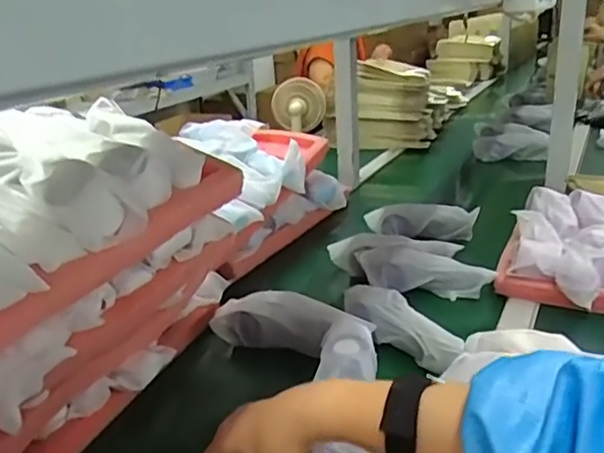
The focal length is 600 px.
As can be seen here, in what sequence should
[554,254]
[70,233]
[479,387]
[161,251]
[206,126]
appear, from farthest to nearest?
[206,126] → [554,254] → [161,251] → [70,233] → [479,387]

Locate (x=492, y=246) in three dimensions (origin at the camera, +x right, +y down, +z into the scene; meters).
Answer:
(0.507, 0.052, 1.599)

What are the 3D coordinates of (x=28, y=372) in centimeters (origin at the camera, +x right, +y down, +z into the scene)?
(-22.6, 12.1, 49.6)

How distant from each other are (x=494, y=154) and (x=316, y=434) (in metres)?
1.231

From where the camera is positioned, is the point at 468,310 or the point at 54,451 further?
the point at 468,310

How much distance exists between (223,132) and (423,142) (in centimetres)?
76.0

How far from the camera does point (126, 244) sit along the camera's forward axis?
554mm

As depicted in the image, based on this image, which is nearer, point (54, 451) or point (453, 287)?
point (54, 451)

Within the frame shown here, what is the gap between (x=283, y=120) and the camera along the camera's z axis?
5.428 ft

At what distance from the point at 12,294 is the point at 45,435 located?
0.695 feet

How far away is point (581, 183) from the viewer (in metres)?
1.136

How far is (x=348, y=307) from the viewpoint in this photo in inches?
30.33

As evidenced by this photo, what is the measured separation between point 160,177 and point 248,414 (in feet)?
0.825

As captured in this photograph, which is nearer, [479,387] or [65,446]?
[479,387]

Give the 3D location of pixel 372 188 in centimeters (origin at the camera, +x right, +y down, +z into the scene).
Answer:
(21.8, -11.7, 184.2)

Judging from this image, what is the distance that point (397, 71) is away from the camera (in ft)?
5.935

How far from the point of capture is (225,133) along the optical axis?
115.2 cm

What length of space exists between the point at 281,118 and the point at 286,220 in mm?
660

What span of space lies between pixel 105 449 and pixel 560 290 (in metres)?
0.610

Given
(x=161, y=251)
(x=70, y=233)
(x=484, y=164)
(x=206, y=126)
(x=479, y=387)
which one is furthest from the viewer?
(x=484, y=164)

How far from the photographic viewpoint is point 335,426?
417mm

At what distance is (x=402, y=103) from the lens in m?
1.636

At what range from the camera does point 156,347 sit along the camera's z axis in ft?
2.299
